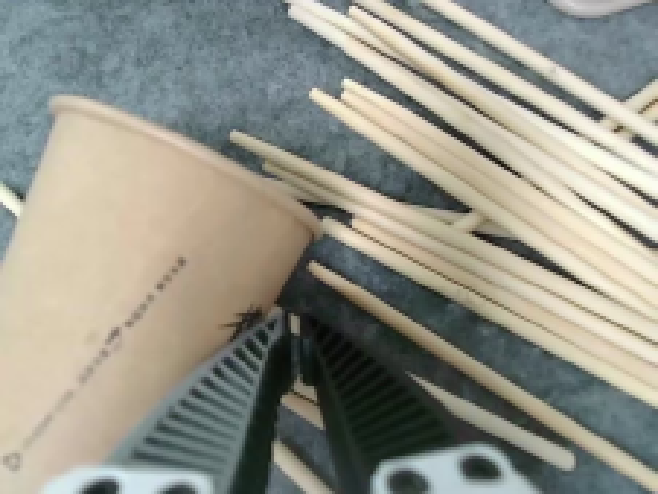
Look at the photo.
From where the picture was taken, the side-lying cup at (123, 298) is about 99 mm away.
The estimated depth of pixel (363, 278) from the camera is 154 mm.
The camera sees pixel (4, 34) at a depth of 192 mm.
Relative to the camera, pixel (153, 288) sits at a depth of 100 mm.
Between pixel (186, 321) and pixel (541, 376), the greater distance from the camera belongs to pixel (541, 376).
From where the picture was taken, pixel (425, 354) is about 147 mm away.
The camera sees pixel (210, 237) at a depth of 102 mm.
